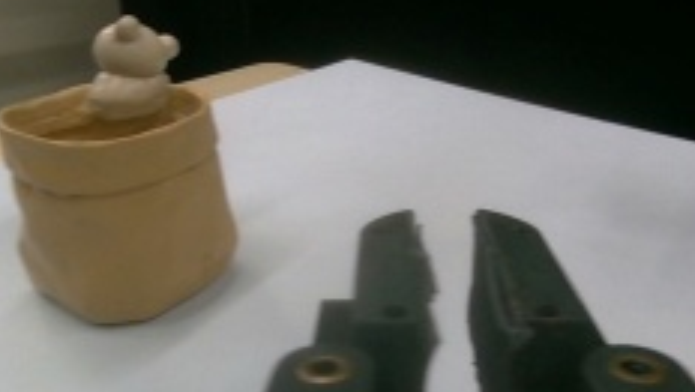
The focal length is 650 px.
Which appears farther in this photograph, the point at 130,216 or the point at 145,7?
the point at 145,7

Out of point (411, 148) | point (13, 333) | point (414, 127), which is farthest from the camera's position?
point (414, 127)

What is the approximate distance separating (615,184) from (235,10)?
1164 mm

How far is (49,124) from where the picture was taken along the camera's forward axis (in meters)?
0.262

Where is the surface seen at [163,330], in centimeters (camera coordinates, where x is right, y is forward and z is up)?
(-7.1, 25.4, -5.3)

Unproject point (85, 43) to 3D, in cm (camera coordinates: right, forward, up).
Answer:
(-63.6, 163.6, 37.1)

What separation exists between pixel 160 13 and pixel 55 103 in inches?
45.96

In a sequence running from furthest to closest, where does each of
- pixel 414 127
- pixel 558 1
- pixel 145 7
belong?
pixel 145 7 > pixel 558 1 > pixel 414 127

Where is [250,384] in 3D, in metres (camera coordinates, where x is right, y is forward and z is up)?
(-0.034, 0.231, -0.067)

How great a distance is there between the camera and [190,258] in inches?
10.30

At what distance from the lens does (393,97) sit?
542 millimetres

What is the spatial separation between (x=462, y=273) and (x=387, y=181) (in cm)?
10.5

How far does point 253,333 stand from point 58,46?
60.16 inches

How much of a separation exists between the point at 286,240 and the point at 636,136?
0.314m

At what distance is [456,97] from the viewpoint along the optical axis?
55.3 centimetres

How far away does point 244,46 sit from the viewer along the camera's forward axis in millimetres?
1462

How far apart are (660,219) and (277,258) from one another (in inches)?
8.78

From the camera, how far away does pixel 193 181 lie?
0.829ft

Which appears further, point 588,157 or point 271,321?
point 588,157

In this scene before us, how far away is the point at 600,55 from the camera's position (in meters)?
0.851

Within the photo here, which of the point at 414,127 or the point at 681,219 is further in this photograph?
the point at 414,127

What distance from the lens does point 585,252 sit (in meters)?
0.329

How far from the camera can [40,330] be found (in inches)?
9.87
